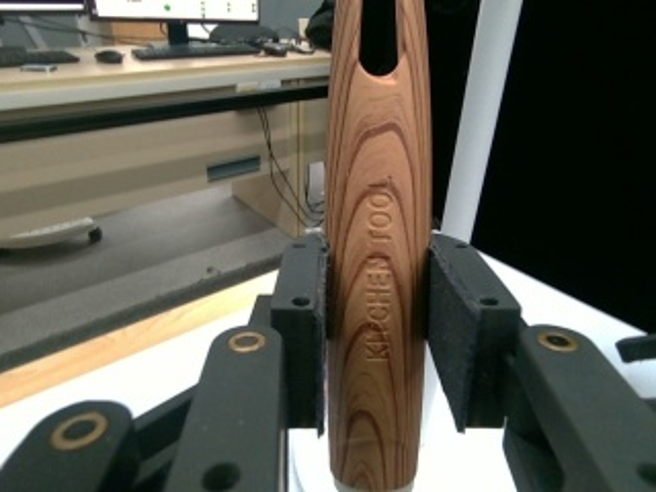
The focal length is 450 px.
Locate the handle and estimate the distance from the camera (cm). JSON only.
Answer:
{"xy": [378, 255], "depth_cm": 9.6}

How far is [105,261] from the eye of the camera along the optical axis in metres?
1.786

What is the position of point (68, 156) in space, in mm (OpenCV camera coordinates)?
(-767, -264, 1313)

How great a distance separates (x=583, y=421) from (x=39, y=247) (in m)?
2.192

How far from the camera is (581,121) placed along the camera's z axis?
95.6cm

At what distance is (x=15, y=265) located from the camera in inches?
68.57

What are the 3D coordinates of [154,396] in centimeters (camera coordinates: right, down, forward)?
(-16.8, 14.6, 43.0)

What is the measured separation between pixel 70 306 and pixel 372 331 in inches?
67.58

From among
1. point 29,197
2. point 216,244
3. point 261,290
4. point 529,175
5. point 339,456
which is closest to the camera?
point 339,456

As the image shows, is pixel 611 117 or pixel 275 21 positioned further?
pixel 275 21

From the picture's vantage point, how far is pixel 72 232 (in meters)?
1.812

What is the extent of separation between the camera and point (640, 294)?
97.7 centimetres

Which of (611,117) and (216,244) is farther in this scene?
(216,244)

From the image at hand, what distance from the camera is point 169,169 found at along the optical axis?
4.930 ft

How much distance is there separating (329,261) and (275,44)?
188.8cm

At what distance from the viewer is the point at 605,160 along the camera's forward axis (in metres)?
0.946

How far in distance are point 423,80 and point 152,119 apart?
1.105 metres

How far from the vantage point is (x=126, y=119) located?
1.033 metres
